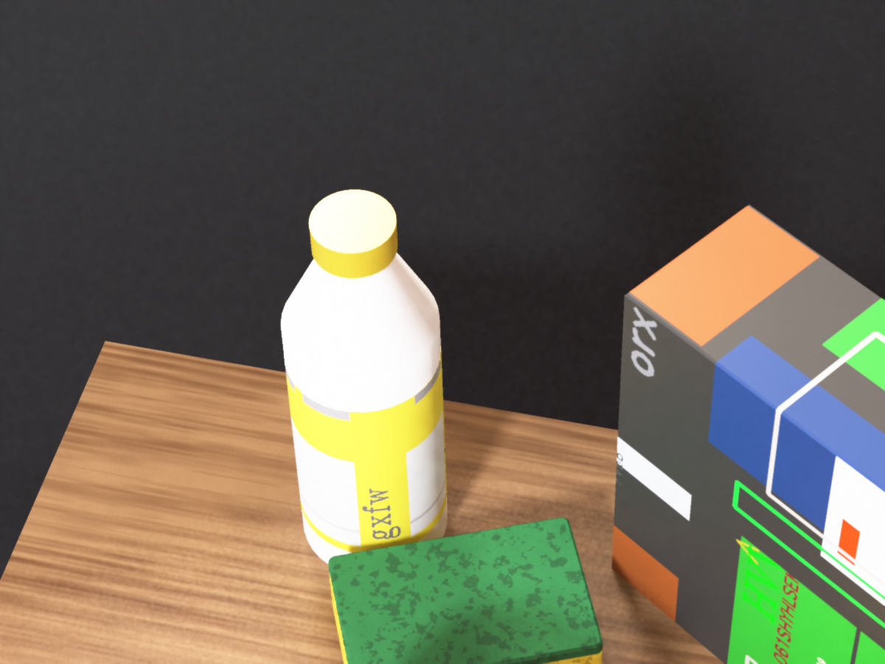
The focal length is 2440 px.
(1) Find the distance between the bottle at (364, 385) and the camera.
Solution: 86.2 centimeters.
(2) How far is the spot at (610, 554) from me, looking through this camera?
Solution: 95.4 centimeters.
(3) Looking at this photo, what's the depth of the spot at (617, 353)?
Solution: 140.6 centimeters.
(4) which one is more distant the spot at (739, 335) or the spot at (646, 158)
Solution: The spot at (646, 158).
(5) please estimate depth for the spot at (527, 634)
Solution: 89.4 centimeters.
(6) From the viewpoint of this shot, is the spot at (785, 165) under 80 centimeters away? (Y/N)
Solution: N.
